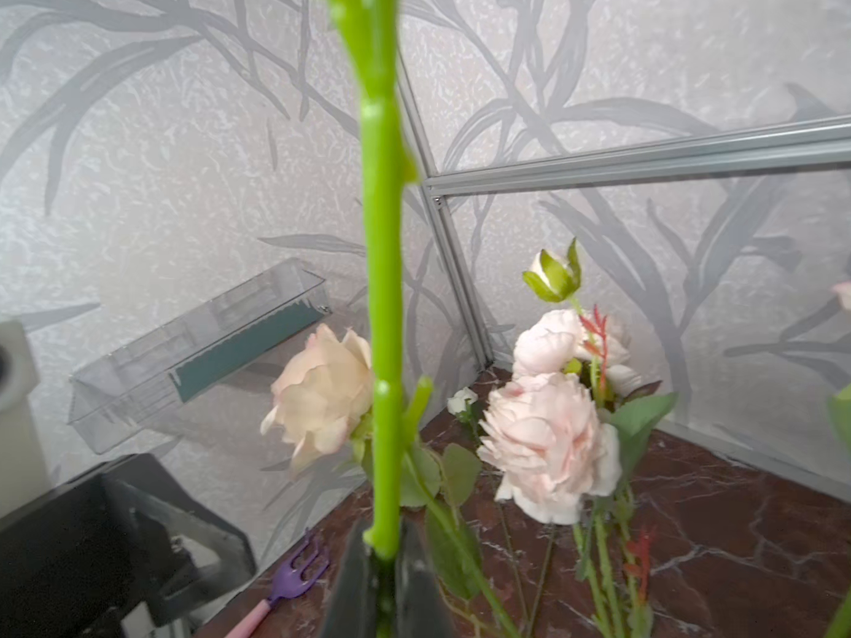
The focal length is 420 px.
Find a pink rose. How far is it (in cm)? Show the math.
Location: (552, 446)
Opposite edges: (502, 479), (596, 413)
Size in pixels = sqrt((596 - 502)^2 + (479 - 413)^2) = 115 px
Real size ≈ 5.7 cm
Depth = focal length * real size / size in pixels = 420 * 5.7 / 115 = 20.8 cm
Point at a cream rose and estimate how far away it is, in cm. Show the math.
Location: (323, 387)
Opposite edges: (287, 441), (363, 339)
Size in pixels = sqrt((363 - 287)^2 + (441 - 339)^2) = 127 px
Real size ≈ 6.8 cm
Depth = focal length * real size / size in pixels = 420 * 6.8 / 127 = 22.5 cm
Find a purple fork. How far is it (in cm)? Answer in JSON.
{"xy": [294, 576], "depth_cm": 65.1}
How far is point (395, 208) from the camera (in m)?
0.061
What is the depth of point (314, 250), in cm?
72.9
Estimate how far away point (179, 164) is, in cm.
60.2
